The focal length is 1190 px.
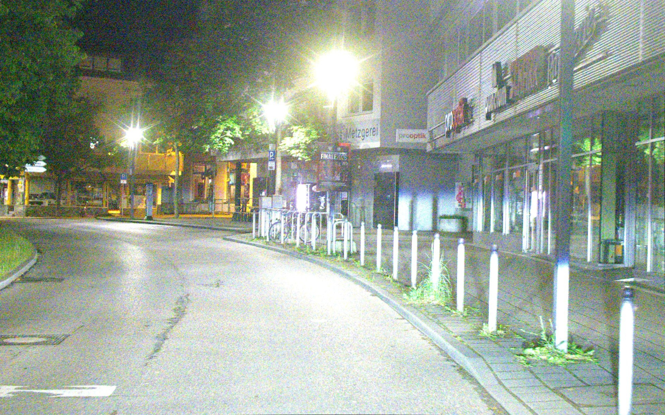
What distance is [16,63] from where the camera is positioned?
2115cm

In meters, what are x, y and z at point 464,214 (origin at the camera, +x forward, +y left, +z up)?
(48.19, -5.44, -0.45)

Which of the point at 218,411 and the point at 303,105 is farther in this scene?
the point at 303,105

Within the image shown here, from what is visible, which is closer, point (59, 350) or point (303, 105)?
point (59, 350)

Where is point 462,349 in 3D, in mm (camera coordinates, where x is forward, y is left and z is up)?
(11153, -1247, -1370)

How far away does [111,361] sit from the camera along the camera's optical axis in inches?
434

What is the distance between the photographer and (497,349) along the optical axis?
1122 centimetres

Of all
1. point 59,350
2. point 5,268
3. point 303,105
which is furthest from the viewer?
point 303,105

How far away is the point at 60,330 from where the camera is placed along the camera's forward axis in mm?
13586

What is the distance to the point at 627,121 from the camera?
2335 centimetres

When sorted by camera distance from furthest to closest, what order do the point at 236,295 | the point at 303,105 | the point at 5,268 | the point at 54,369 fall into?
the point at 303,105 > the point at 5,268 > the point at 236,295 > the point at 54,369

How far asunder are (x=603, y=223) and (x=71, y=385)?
51.0 ft

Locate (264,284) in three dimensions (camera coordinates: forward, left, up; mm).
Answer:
(20773, 1159, -1419)

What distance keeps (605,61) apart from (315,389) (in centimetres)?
927

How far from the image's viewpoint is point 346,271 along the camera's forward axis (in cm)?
2355

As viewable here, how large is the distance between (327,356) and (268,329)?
2.39 m

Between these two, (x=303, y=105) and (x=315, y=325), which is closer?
(x=315, y=325)

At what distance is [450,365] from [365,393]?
170cm

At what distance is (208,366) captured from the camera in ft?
35.5

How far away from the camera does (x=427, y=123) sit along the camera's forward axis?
155ft

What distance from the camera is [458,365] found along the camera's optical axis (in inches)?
427

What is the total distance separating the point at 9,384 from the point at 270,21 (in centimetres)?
3622

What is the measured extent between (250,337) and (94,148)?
64430 mm
